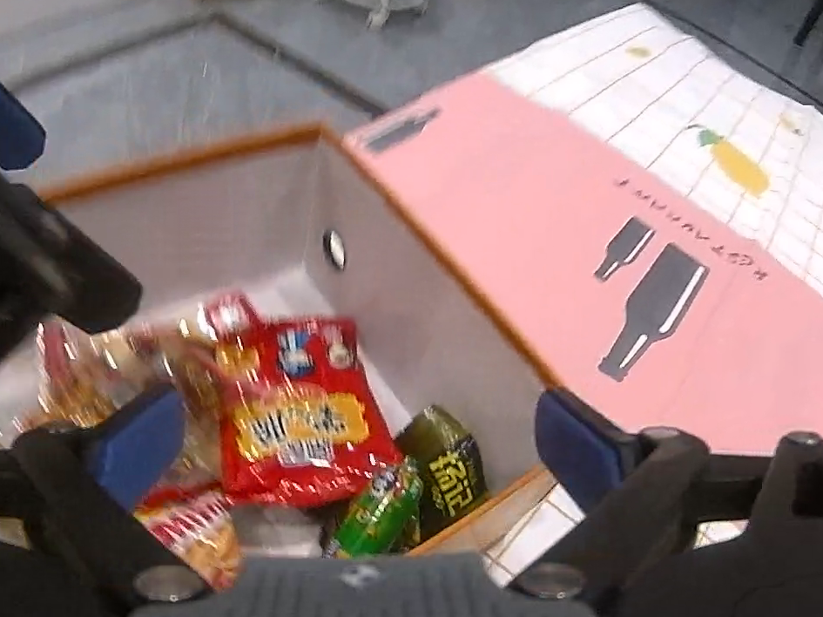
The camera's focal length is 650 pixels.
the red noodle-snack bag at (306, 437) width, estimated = 7.4cm
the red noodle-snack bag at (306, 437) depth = 28.8cm
